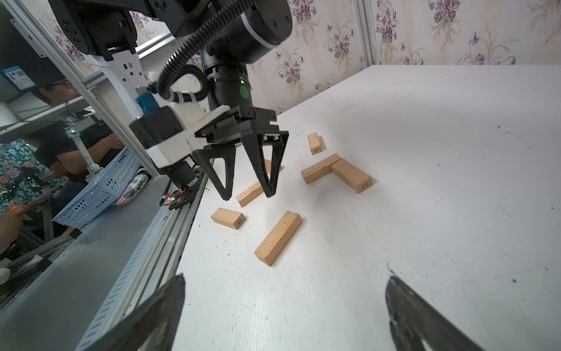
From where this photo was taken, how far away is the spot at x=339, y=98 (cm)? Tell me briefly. 64.8 cm or so.
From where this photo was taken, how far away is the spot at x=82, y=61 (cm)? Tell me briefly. 69.1 cm or so.
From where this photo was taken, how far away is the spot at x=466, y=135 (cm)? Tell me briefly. 28.1 cm or so.
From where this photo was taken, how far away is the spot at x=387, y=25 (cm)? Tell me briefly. 67.6 cm or so.
